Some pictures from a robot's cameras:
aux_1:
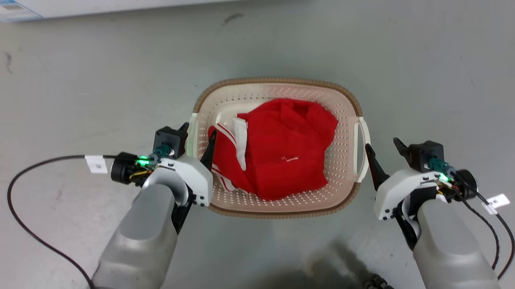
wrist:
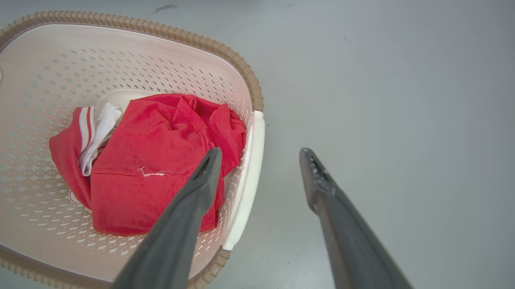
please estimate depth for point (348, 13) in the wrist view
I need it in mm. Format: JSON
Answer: {"value_mm": 377}
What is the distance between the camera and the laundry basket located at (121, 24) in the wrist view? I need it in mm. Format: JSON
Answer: {"value_mm": 192}
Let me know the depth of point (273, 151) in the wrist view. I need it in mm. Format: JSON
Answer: {"value_mm": 327}
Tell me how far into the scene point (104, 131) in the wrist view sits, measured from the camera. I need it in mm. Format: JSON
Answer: {"value_mm": 275}
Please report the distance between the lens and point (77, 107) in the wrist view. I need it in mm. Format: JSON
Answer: {"value_mm": 279}
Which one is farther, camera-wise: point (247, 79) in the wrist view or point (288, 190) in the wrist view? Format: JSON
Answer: {"value": "point (288, 190) in the wrist view"}
